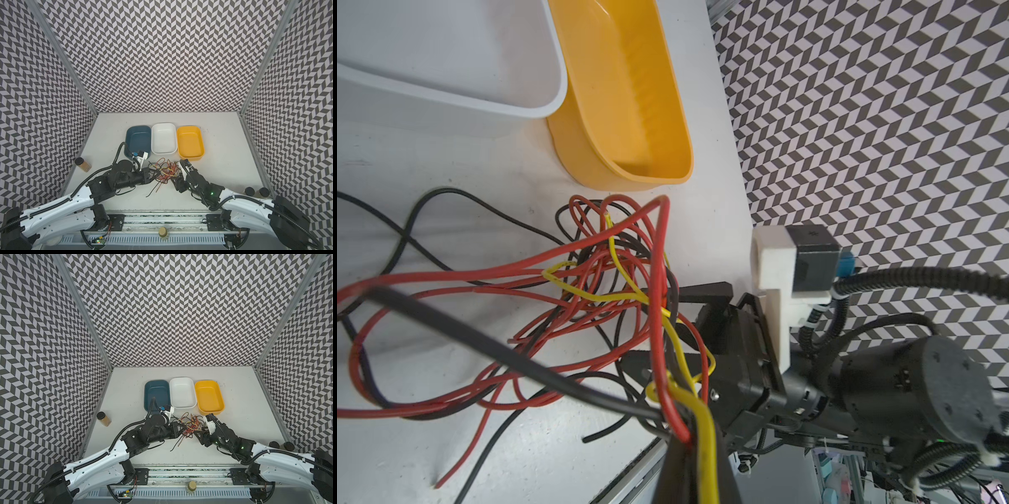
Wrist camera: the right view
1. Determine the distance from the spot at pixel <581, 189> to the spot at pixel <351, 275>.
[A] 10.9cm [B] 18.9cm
B
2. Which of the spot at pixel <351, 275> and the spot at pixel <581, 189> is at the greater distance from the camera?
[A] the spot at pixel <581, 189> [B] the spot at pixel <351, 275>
A
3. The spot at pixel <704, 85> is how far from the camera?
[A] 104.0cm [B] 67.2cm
B
